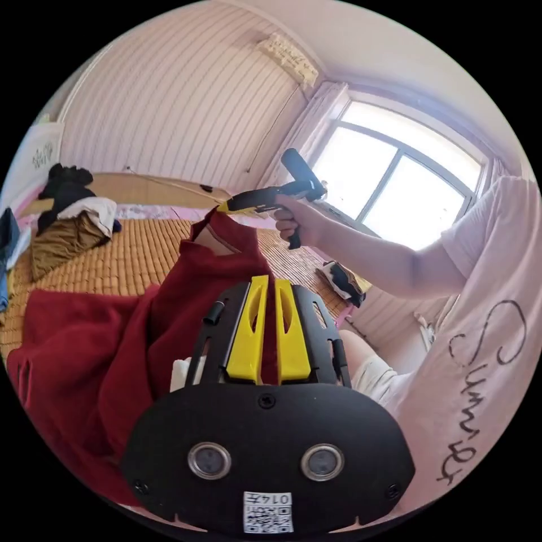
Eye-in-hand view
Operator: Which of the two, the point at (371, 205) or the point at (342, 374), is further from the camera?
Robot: the point at (371, 205)
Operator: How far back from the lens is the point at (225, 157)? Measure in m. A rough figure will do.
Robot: ~1.4 meters
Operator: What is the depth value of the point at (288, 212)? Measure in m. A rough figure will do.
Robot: ~0.3 meters
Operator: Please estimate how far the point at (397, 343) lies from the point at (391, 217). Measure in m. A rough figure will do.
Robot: ~1.4 meters
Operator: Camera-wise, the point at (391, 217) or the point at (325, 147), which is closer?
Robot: the point at (391, 217)
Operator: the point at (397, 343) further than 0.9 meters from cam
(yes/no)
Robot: yes
